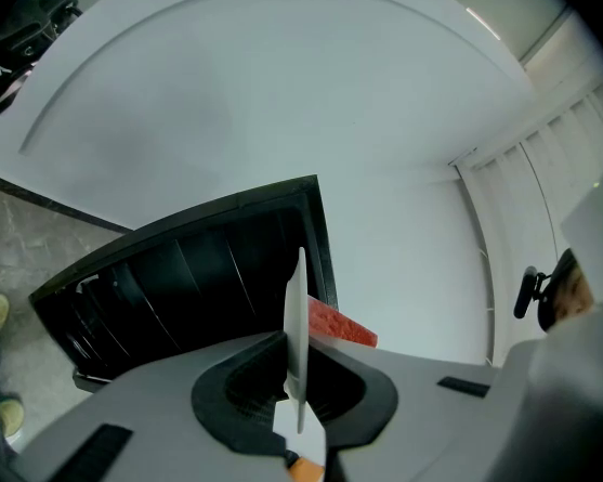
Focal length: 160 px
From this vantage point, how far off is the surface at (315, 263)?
25.0 cm
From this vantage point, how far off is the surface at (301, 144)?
66.5 cm
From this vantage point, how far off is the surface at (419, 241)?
108.2 cm
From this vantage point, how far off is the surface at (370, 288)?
99.2 cm
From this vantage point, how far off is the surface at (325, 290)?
26.7 cm
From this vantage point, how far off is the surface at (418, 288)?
102.5 cm
